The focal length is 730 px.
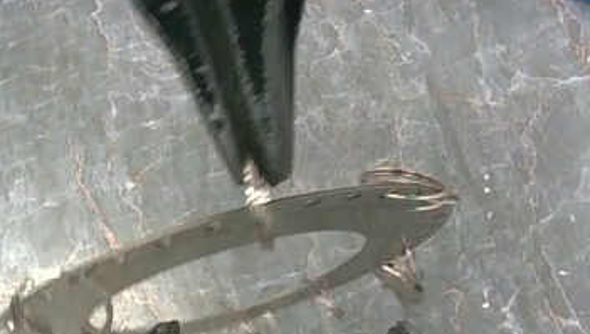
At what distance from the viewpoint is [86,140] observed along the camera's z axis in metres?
0.38

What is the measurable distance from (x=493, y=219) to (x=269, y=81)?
25.9 centimetres

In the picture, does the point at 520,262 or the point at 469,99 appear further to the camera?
the point at 469,99

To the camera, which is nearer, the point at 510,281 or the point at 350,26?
the point at 510,281

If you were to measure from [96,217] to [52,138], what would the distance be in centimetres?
5.1

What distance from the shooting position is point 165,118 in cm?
38.4

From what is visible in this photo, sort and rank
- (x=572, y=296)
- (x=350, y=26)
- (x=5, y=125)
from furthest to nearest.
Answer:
(x=350, y=26) → (x=5, y=125) → (x=572, y=296)

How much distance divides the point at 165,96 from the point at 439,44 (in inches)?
5.97

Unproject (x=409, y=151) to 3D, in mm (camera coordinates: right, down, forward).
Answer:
(59, -7, 380)

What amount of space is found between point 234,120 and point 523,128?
0.931 feet

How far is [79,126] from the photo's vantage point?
380mm

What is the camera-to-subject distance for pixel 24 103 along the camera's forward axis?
385 millimetres

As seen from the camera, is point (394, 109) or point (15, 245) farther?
point (394, 109)

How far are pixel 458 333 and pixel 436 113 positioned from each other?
0.388ft

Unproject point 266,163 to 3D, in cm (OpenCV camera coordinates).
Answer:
(-0.6, 0.0, 14.7)

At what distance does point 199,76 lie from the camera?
13.0cm

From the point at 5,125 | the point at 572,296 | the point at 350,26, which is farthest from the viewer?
the point at 350,26

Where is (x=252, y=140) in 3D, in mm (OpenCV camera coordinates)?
(-8, -5, 142)

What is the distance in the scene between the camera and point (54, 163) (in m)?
0.37

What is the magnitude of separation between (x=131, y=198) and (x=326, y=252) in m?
0.10

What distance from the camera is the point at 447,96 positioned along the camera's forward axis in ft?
1.30

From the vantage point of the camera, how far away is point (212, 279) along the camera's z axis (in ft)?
1.14

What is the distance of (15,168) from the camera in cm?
36.9
